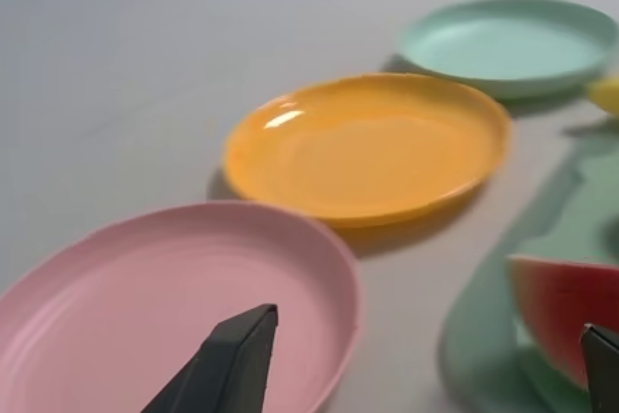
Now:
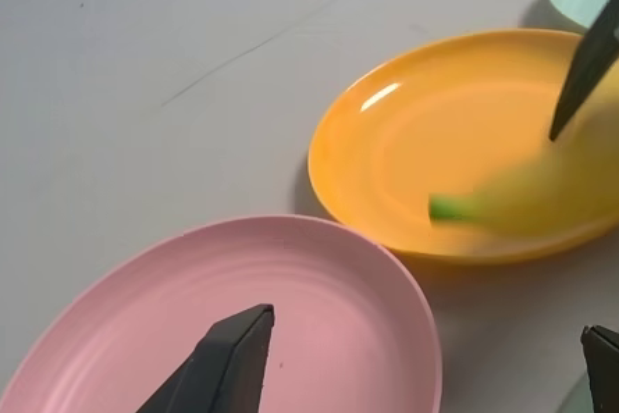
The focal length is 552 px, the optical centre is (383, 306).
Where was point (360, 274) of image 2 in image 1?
[284, 230]
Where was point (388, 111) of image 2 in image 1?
[286, 130]
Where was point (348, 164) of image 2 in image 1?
[258, 167]
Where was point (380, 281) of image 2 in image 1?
[302, 231]
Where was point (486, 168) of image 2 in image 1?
[371, 164]
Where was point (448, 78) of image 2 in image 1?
[333, 106]
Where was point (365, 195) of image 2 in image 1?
[276, 186]
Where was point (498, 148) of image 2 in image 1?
[379, 150]
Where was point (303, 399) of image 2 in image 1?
hidden
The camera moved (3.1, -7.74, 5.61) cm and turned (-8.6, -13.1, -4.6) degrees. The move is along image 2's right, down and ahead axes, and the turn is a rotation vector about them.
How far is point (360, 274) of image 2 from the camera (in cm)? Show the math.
Same point in image 1: (284, 230)
Lens distortion: small
Corrected for the turn = (284, 230) rotated by (8.6, 13.1, 4.6) degrees = (420, 142)
Disparity in y = 142 - 274 = -132 px
Pixels from centre = 142 - 306 = -164 px
Depth = (focal length · move down - pixels from centre · move ahead) / disparity = (552 · (-7.74) - (-164) · 5.61) / (-132) = (-4272.48 - (-920.04)) / (-132) = -3352.44 / (-132) = 25.4 cm
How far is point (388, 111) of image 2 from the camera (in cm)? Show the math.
Same point in image 1: (286, 130)
Lens distortion: small
Corrected for the turn = (286, 130) rotated by (8.6, 13.1, 4.6) degrees = (430, 33)
Disparity in y = 33 - 111 = -78 px
Pixels from centre = 33 - 306 = -273 px
Depth = (focal length · move down - pixels from centre · move ahead) / disparity = (552 · (-7.74) - (-273) · 5.61) / (-78) = (-4272.48 - (-1531.53)) / (-78) = -2740.95 / (-78) = 35.1 cm
